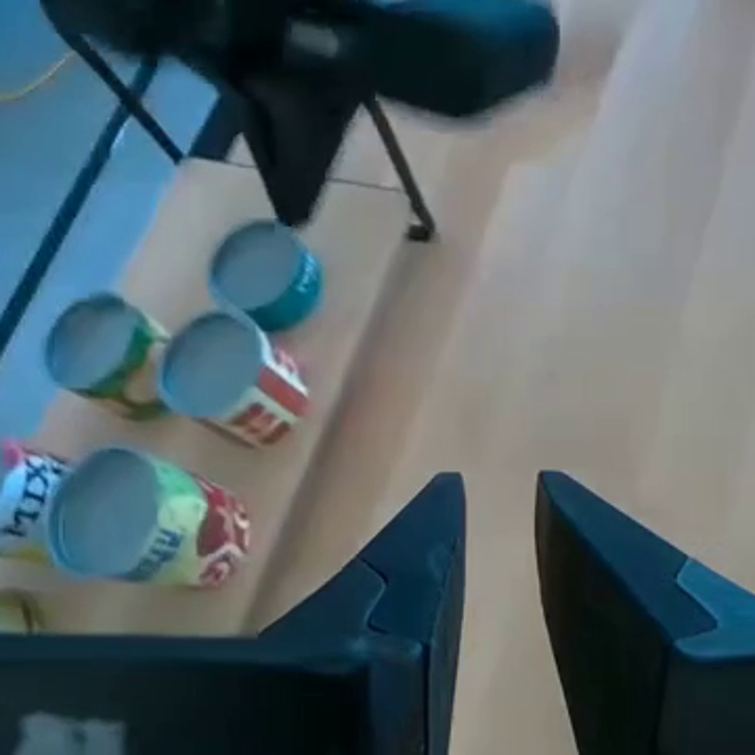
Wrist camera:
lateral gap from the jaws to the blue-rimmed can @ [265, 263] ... Left 11.4 cm
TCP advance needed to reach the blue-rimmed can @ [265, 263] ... 32.2 cm
